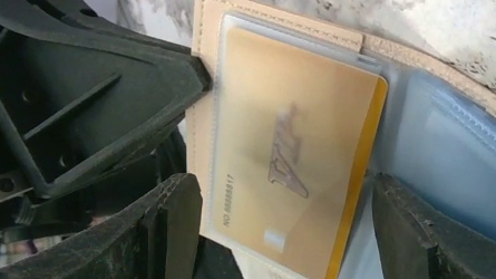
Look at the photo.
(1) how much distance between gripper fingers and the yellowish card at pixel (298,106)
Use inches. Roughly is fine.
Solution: Approximately 1 inch
